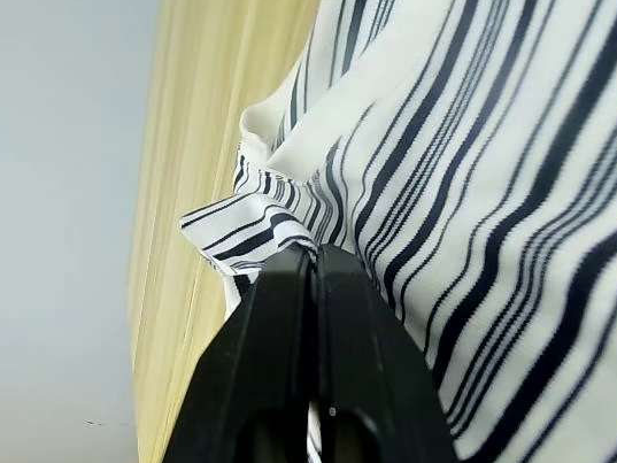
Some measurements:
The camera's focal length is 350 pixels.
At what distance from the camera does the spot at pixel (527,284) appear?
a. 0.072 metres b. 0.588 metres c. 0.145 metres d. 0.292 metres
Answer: a
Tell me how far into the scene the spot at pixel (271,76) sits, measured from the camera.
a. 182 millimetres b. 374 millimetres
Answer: a
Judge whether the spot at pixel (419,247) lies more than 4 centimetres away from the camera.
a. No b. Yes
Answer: b
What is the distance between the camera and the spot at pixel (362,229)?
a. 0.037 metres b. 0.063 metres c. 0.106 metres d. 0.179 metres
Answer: c
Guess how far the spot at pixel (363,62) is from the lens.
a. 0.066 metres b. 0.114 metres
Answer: b
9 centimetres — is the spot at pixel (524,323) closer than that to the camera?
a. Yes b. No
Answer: a
